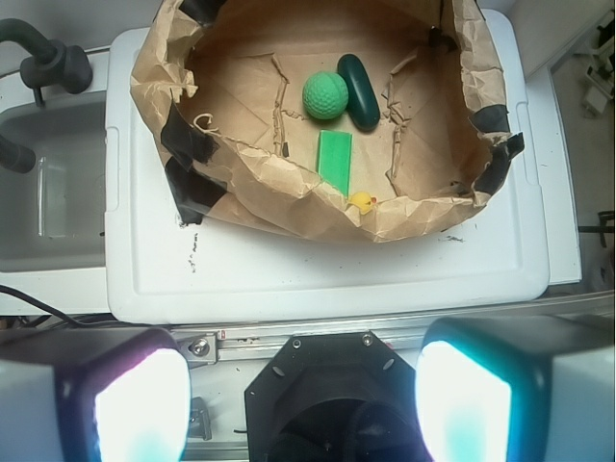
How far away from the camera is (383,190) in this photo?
0.299 meters

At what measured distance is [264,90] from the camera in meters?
0.313

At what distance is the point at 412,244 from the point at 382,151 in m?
0.095

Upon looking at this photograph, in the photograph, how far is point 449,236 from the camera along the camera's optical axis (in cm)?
30.7

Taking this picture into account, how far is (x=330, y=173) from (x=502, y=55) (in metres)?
0.239

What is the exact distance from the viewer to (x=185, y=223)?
0.308 metres

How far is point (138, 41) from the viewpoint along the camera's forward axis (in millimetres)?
321

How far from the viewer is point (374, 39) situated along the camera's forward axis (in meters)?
0.314

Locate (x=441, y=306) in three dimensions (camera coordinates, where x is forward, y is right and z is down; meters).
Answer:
(0.302, 0.143, 0.068)

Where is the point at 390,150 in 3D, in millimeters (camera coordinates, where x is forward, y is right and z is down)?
(304, 94, -82)

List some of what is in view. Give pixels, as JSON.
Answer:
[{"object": "ball", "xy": [325, 97]}]

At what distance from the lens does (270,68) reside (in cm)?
31.5

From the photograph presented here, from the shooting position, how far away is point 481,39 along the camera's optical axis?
19.7 centimetres
